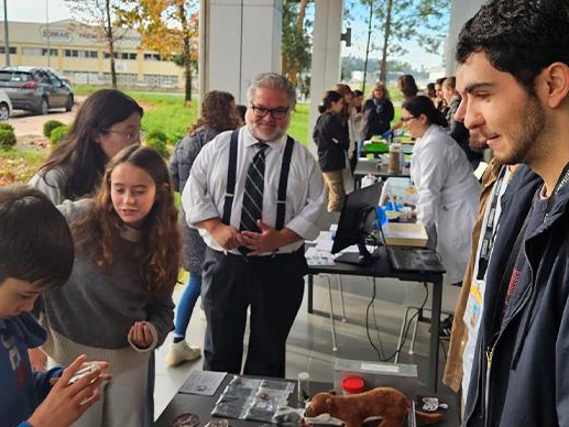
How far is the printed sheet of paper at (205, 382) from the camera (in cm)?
180.9
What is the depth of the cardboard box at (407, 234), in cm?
373.8
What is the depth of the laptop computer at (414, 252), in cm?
331.6
